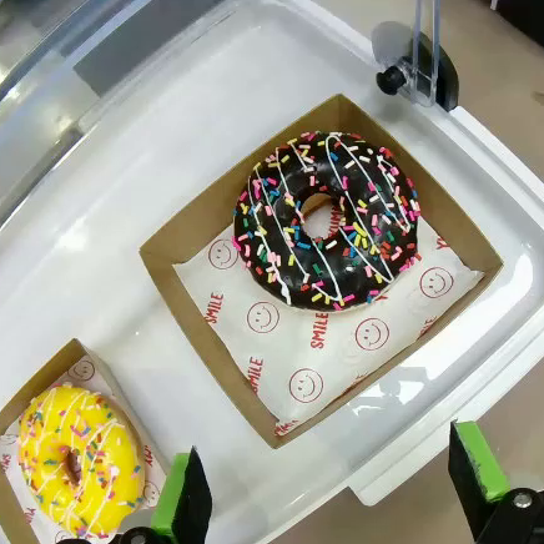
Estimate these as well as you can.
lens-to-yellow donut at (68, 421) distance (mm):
224
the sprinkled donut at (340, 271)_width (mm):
89
